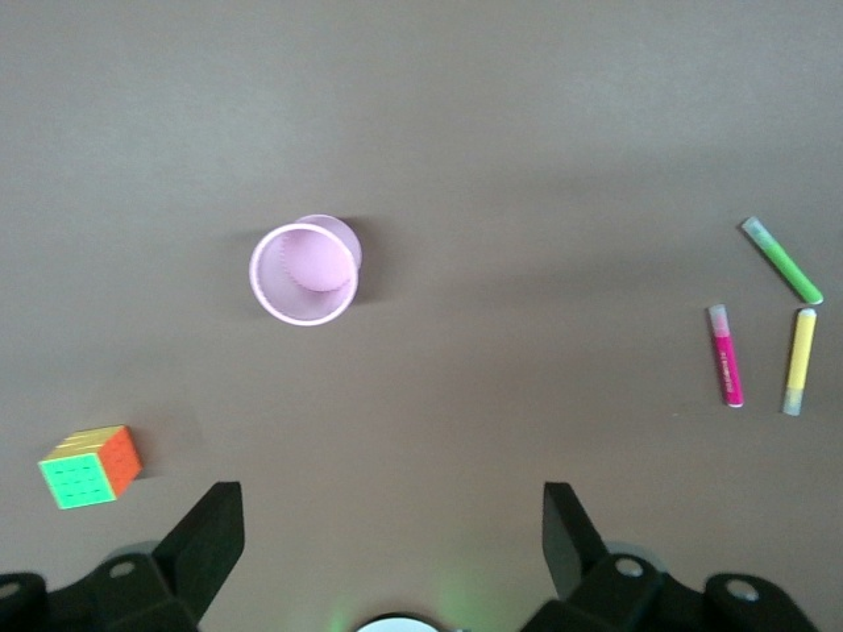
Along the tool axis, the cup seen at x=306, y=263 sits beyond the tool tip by 36.8 centimetres.
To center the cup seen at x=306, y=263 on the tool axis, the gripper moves 11.3 centimetres left and 8.9 centimetres up.
